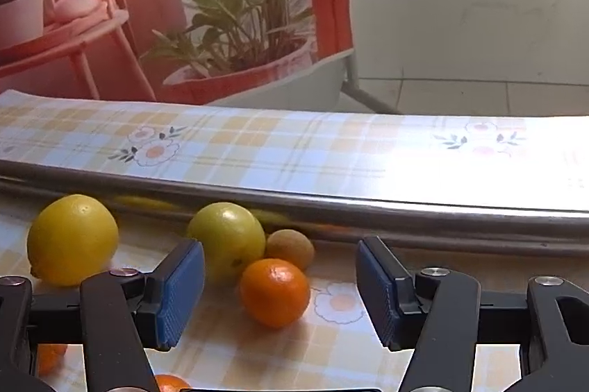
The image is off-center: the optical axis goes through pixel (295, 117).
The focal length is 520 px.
1. x, y, z in centimetres of the tangerine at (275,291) relative to the camera (x right, y down, z forward)?
(-0.3, 8.4, 25.6)
2. Along the camera axes (x right, y down, z forward), how far is the lemon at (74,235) from the camera in each direction? Give signed values in centimetres.
(-12.6, 6.7, 29.6)
